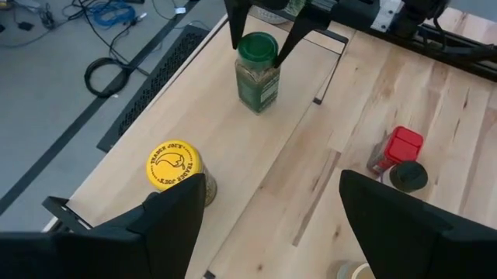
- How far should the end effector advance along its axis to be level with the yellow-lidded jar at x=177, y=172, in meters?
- ~0.099m
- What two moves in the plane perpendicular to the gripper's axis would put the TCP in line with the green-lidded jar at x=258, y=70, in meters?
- 0.002m to the left and 0.035m up
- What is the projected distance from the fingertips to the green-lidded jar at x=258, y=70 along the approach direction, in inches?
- ~7.7in
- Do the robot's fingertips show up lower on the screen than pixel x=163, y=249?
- no
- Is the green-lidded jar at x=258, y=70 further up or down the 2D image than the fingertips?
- up
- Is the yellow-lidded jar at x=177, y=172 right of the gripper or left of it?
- left
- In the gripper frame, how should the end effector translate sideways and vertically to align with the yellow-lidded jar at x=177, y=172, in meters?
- 0.074m to the left and 0.044m down
